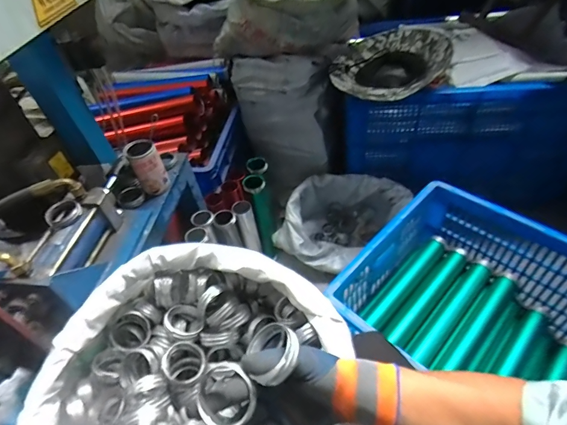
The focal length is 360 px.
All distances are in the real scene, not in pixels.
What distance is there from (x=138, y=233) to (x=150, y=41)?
3.464ft

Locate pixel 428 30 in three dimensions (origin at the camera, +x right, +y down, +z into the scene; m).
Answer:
(0.392, -0.494, 0.970)

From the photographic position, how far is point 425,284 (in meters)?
0.934

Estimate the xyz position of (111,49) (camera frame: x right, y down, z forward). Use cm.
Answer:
(-68.1, -64.6, 141.8)

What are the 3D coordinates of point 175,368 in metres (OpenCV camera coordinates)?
(-0.162, 0.233, 0.533)

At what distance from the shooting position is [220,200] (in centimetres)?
98.5

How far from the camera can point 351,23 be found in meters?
1.134

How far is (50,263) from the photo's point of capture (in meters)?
0.579

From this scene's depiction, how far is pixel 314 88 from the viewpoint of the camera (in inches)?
42.55

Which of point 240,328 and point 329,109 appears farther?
point 329,109

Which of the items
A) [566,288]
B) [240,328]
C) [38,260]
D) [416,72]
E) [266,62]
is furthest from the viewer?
[266,62]

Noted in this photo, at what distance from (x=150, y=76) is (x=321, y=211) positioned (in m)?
0.733

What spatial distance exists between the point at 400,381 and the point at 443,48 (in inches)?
34.47

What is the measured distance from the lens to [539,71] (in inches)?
30.31

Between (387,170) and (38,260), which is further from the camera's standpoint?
(387,170)

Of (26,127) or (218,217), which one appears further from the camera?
(218,217)

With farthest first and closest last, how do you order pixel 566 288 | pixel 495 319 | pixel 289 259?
1. pixel 289 259
2. pixel 495 319
3. pixel 566 288

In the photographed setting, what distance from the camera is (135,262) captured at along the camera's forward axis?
1.720ft

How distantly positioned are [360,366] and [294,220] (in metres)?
0.760

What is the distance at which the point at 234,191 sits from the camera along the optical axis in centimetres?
99.8

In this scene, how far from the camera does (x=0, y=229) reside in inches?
31.75

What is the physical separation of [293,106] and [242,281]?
0.741 m

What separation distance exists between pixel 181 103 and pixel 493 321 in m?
0.982
